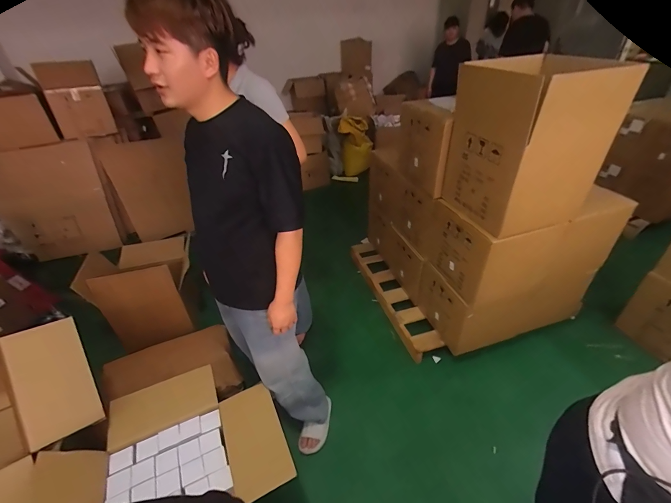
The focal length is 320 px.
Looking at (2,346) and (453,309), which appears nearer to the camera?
(2,346)

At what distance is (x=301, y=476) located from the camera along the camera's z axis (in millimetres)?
1370

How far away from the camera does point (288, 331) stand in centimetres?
118.2

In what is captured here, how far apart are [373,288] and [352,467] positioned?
1.07 metres

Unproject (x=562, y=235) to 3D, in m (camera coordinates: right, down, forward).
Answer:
(0.953, -0.068, 1.342)

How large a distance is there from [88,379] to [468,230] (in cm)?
168.1

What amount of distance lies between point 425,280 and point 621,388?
125.1 centimetres

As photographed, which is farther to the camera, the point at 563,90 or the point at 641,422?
the point at 563,90

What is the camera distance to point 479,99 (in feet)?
3.95

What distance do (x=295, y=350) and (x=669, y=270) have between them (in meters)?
1.88

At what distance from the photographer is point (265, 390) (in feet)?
4.17

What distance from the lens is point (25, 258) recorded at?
2.03m

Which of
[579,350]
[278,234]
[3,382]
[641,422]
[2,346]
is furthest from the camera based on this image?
[579,350]

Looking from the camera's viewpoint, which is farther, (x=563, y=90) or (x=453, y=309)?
(x=453, y=309)

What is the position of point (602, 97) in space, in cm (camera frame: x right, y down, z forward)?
(78.6, -45.2, 94.1)

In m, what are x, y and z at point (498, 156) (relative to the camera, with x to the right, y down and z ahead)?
(0.584, -0.342, 1.149)

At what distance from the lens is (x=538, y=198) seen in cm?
114.1

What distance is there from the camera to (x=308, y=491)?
1.34 metres

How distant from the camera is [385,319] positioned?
80.67 inches

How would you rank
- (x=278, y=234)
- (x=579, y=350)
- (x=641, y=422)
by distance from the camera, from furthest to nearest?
(x=579, y=350) > (x=278, y=234) > (x=641, y=422)

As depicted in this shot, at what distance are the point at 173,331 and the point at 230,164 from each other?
1347 millimetres

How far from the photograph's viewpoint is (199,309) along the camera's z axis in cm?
194.7

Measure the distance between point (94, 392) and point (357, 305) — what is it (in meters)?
1.42
